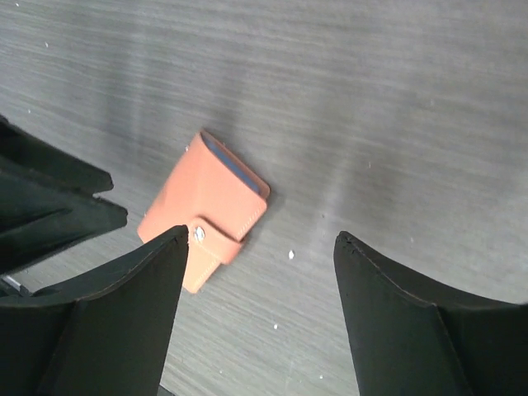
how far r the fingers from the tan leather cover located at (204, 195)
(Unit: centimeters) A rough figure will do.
approx 10 centimetres
